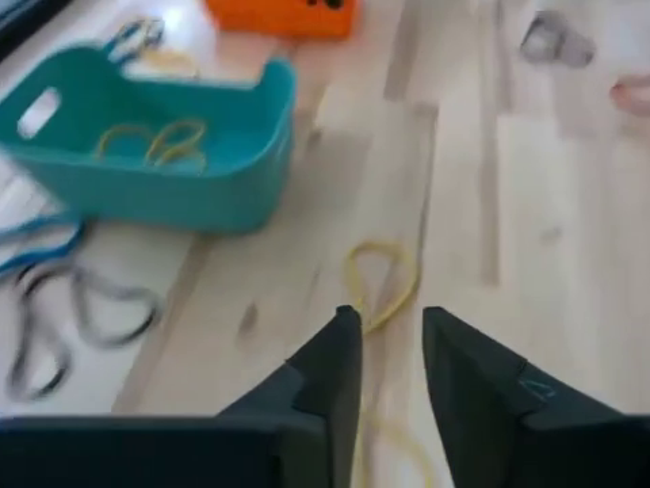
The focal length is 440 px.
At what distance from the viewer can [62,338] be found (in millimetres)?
226

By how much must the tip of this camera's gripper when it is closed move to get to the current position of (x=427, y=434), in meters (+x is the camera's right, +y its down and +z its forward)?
(0.028, 0.064, 0.081)

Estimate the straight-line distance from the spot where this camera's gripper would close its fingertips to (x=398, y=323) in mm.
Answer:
118

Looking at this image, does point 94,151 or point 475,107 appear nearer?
point 94,151

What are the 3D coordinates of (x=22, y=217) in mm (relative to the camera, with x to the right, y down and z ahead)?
(-182, -16, 275)

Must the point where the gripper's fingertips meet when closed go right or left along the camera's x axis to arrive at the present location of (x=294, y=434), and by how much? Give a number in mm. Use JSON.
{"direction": "left", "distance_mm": 20}

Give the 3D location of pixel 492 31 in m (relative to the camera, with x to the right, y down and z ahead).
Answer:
(0.153, -0.193, 0.390)

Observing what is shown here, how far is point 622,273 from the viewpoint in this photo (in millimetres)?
234

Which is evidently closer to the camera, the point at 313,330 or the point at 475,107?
the point at 313,330

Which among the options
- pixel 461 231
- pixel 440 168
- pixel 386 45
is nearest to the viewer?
pixel 461 231

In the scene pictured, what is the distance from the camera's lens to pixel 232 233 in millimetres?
261

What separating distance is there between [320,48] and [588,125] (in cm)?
22.5

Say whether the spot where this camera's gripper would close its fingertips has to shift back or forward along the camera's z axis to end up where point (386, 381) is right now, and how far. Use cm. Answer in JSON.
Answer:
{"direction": "forward", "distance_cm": 9.7}

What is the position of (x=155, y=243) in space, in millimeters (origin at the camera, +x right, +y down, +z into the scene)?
(-98, 0, 260)

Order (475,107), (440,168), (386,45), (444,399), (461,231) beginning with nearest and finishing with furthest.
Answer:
(444,399) < (461,231) < (440,168) < (475,107) < (386,45)

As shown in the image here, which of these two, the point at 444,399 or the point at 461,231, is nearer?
the point at 444,399

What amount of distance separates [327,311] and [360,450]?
7.0 cm

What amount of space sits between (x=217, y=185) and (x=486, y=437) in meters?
0.176

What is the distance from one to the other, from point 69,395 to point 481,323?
0.658 ft

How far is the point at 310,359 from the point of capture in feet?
0.251

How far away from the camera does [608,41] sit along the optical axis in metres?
0.376

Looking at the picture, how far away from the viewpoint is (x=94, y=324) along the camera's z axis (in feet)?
0.754

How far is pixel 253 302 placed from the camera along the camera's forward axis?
234mm

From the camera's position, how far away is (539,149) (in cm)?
29.5

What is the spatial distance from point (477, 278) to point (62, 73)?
0.276 m

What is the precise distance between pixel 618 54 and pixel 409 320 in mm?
323

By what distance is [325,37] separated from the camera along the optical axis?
386mm
